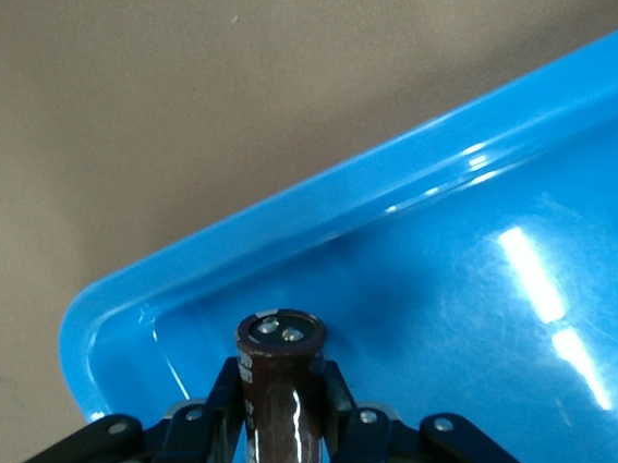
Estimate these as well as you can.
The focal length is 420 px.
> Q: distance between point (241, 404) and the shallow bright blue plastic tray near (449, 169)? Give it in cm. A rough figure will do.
~10 centimetres
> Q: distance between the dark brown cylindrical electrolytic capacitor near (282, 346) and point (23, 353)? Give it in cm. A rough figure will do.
~15 centimetres
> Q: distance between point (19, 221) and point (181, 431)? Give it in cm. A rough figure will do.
~14 centimetres
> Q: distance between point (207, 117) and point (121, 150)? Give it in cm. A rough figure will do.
~4 centimetres
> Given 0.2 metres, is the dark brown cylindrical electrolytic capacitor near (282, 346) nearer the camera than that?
Yes
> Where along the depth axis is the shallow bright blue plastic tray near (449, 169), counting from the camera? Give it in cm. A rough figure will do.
~12 centimetres
